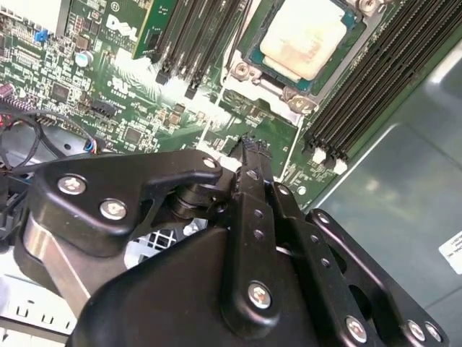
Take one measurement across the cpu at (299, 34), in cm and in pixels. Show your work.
Physical size ≈ 4.3 cm
Edges: (274, 17), (331, 55)
Size in the image = √((331 - 274)² + (55 - 17)²) = 69 px
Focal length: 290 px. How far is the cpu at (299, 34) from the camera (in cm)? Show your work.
Distance from the camera = focal length × physical size / size in the image = 290 × 4.3 / 69 = 18.1 cm
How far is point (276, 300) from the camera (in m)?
0.06
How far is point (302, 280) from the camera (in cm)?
8.2
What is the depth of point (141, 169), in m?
0.09
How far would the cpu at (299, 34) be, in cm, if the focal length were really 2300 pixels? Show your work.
Distance from the camera = focal length × physical size / size in the image = 2300 × 4.3 / 69 = 143.3 cm
